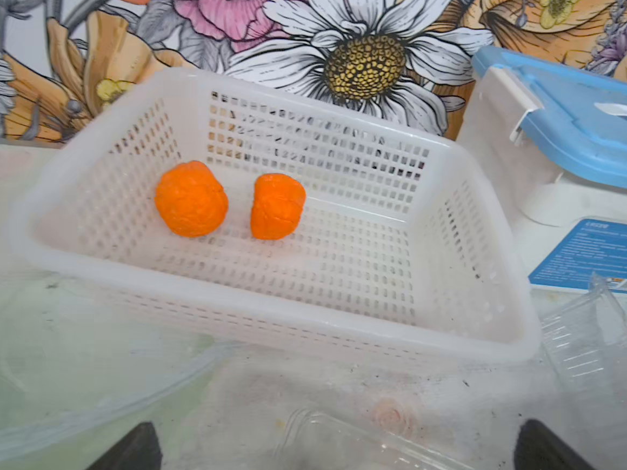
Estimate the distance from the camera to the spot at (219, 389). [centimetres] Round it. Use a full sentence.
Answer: By my estimate, the spot at (219, 389) is 28 cm from the camera.
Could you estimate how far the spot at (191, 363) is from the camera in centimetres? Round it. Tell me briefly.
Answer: The depth of the spot at (191, 363) is 29 cm.
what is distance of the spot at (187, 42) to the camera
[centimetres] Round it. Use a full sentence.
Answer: From the lens, the spot at (187, 42) is about 42 cm away.
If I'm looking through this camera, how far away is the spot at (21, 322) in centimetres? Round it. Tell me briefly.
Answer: The spot at (21, 322) sits 29 cm from the camera.
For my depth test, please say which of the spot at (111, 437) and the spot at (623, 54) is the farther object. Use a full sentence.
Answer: Seen from the camera, of the spot at (111, 437) and the spot at (623, 54) the further one is the spot at (623, 54).
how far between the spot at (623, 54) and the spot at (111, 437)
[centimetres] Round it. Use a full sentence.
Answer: The Euclidean distance from the spot at (623, 54) to the spot at (111, 437) measures 73 cm.
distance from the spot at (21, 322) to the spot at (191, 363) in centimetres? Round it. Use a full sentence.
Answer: A string stretched from the spot at (21, 322) to the spot at (191, 363) would measure 13 cm.
